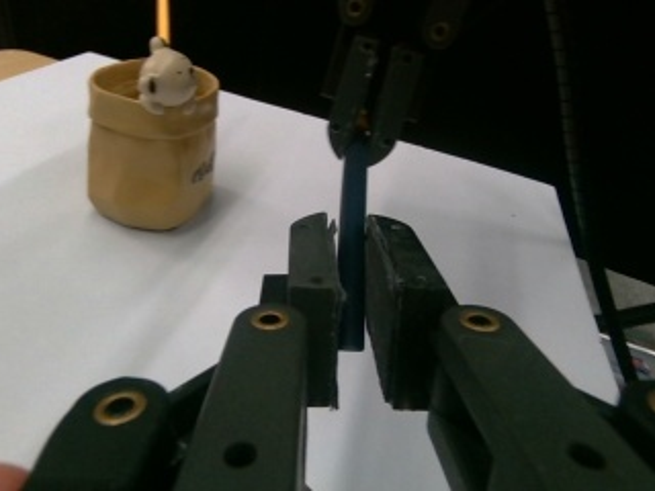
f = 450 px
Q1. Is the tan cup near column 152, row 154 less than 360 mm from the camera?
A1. yep

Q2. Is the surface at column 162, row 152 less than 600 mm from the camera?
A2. yep

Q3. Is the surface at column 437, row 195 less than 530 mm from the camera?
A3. yep

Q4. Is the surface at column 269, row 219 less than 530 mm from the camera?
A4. yep

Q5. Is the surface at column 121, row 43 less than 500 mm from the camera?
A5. nope

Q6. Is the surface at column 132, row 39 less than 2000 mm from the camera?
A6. yep

